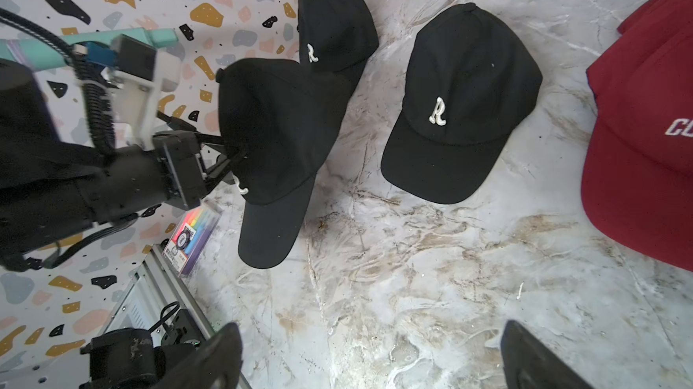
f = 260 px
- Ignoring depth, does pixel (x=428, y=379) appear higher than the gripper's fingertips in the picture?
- No.
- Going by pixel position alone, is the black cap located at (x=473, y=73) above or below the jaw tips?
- Above.
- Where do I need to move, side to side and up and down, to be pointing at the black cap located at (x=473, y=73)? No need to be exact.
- Right: 134 millimeters, then up: 56 millimeters.
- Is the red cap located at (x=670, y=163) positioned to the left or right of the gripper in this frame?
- Right.
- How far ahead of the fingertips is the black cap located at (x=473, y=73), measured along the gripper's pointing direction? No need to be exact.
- About 321 millimeters.
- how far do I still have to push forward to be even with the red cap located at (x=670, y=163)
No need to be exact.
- About 167 millimeters.
